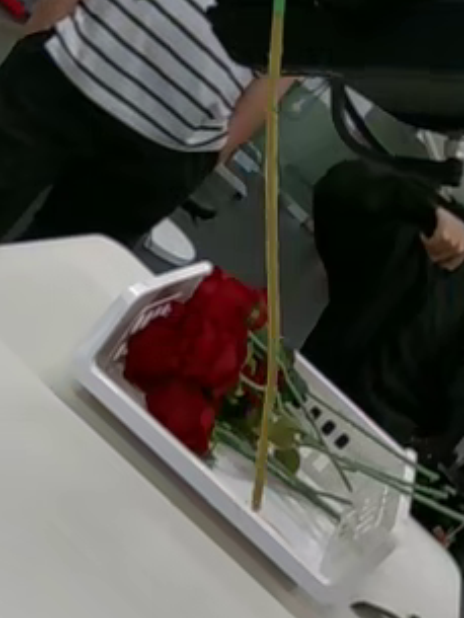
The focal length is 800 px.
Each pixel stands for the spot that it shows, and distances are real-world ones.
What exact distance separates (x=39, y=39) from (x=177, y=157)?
291 millimetres

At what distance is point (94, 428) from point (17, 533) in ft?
0.634

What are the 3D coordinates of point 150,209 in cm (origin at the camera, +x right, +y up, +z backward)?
(-15.0, 18.3, -150.8)

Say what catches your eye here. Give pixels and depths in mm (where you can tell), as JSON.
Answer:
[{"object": "striped shirt", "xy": [157, 55], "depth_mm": 1324}, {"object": "tray", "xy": [238, 519]}]

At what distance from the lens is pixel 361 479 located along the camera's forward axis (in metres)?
0.994

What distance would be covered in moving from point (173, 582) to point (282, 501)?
25.6cm

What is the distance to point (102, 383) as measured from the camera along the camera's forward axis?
2.555 ft

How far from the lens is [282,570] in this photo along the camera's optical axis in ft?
2.497

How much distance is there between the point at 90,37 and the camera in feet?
4.306

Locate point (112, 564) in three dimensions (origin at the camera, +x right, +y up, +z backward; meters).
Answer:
(-0.098, -0.209, -0.638)

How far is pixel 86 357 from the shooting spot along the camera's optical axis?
2.572 ft

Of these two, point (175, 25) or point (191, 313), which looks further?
point (175, 25)

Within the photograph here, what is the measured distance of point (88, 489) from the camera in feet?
2.280

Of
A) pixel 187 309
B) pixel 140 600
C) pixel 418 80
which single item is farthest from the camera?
pixel 187 309

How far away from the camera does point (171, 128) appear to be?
1388 mm

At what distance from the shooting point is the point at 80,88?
132.4 cm

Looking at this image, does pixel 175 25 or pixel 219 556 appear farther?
pixel 175 25

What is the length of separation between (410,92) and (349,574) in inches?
23.54
